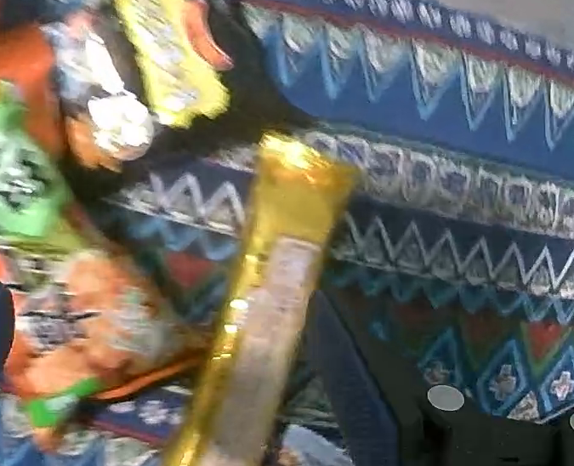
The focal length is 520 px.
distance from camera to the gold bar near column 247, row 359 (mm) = 192
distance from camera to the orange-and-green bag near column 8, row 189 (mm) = 167
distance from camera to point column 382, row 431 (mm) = 80
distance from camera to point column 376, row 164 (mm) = 241
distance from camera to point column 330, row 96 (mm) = 238
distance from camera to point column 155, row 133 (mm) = 207
